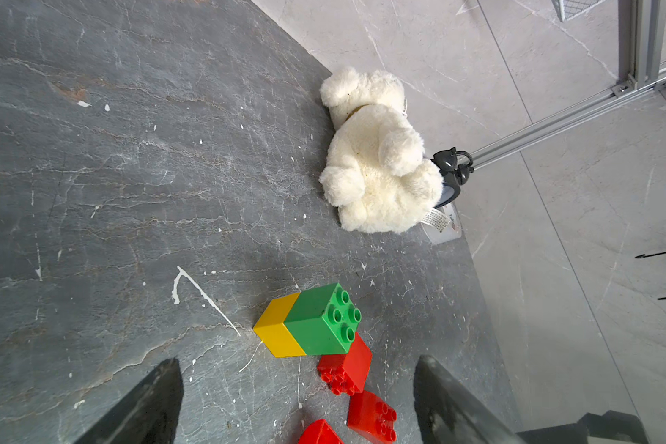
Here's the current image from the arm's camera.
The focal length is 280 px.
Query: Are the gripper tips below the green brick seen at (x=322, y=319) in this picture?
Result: yes
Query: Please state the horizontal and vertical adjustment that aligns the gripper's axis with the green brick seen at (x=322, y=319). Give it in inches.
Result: 0.6 in right, 2.1 in down
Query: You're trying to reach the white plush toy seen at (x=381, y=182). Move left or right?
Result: right
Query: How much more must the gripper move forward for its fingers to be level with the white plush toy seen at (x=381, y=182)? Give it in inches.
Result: 10.5 in
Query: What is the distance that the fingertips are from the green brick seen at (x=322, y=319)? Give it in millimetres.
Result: 94 mm
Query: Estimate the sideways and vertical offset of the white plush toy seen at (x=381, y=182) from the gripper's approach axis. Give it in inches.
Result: 4.1 in right, 1.4 in down
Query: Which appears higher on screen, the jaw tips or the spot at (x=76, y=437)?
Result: the jaw tips
